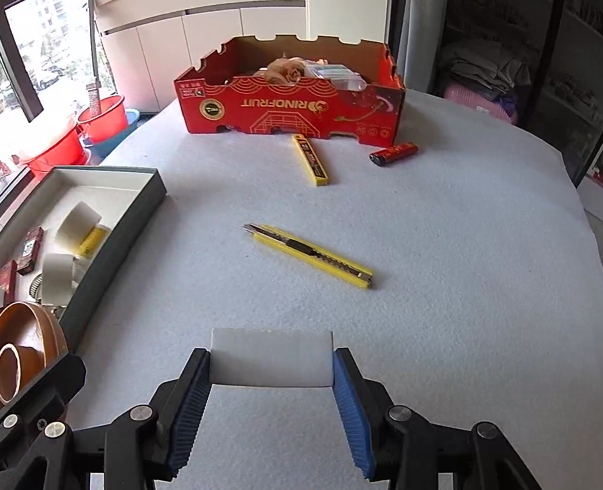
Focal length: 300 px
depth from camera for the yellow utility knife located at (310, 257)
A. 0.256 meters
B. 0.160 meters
A

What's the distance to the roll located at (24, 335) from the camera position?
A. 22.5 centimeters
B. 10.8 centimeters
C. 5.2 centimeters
B

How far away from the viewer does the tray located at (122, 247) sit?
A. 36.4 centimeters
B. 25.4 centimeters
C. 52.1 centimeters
B

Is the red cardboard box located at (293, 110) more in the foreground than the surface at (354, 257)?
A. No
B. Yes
A

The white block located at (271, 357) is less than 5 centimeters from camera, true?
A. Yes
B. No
B

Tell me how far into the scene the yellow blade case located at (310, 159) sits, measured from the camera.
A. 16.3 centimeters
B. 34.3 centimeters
B

